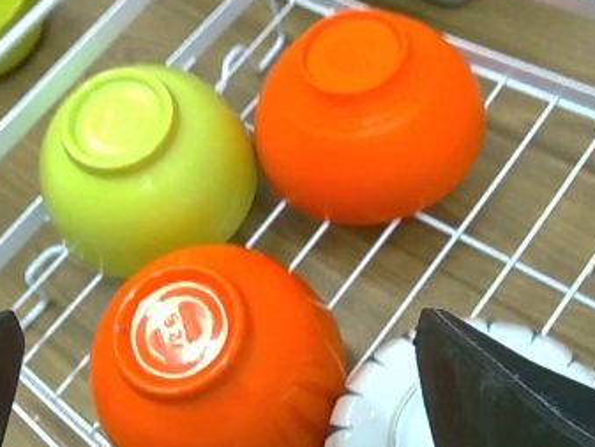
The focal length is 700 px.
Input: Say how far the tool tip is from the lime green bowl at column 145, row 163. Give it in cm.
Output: Estimated at 16 centimeters.
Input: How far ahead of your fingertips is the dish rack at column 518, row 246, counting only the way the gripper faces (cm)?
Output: Roughly 14 centimeters ahead of the tips.
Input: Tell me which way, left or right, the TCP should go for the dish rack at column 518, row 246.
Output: Right, no doubt.
